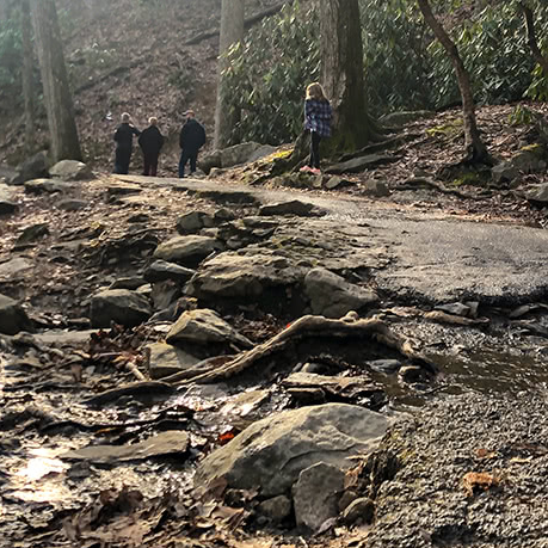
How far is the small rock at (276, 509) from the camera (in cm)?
327.9
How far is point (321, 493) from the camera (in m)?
3.223
